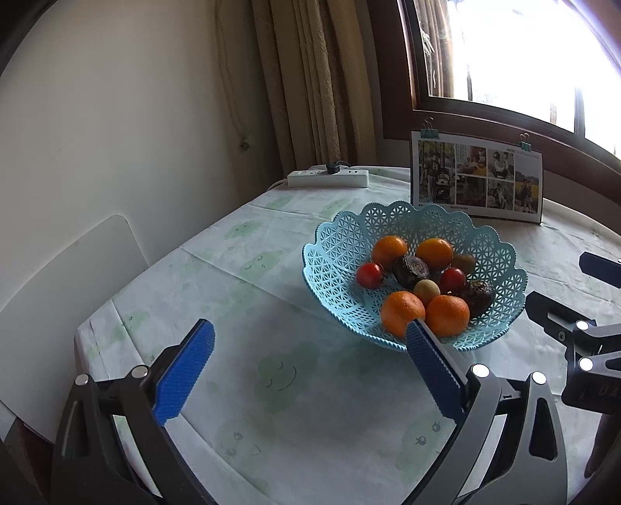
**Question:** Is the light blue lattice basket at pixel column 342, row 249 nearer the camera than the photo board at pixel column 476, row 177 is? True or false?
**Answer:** true

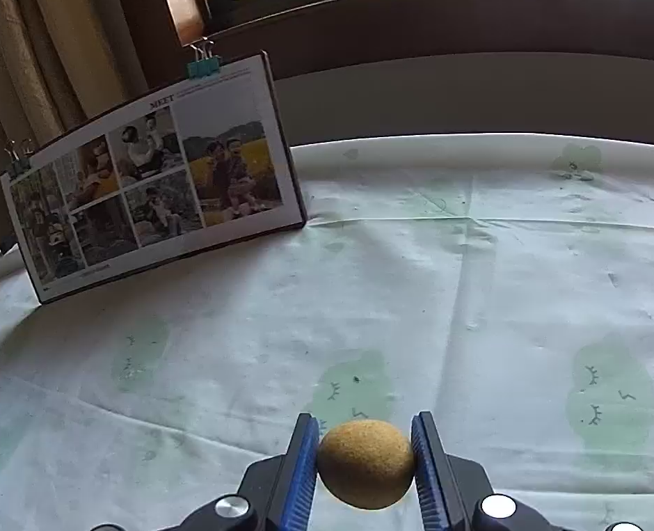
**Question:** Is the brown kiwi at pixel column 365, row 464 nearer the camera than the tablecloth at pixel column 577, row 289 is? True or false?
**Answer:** true

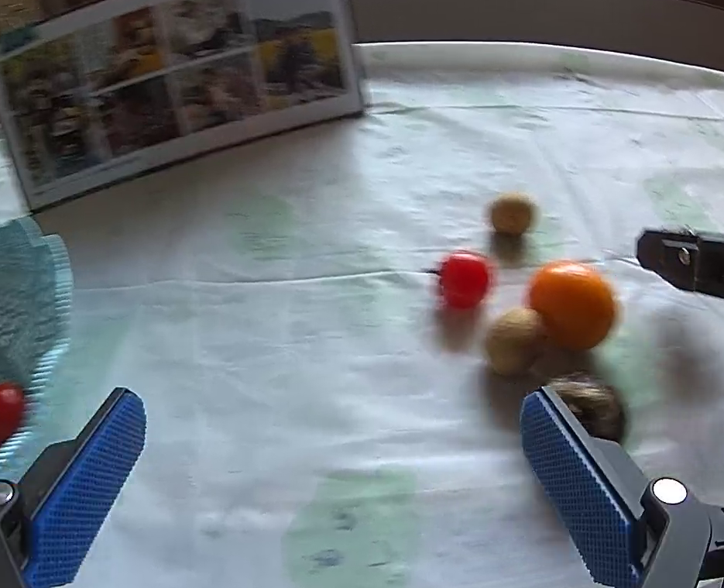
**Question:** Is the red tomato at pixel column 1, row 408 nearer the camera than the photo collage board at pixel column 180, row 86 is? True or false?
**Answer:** true

